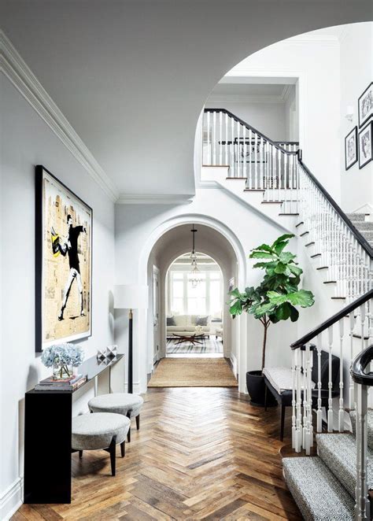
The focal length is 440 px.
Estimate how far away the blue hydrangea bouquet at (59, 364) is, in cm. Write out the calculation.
Edges: (41, 360), (83, 360)
Physical size ≈ 30.0 cm
Size in pixels = 83 - 41 = 42 px
Distance = focal length × physical size / size in pixels = 440 × 30.0 / 42 = 314.3 cm
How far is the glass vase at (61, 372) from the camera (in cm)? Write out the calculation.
Edges: (52, 372), (74, 372)
Physical size ≈ 15.3 cm
Size in pixels = 74 - 52 = 22 px
Distance = focal length × physical size / size in pixels = 440 × 15.3 / 22 = 306.0 cm
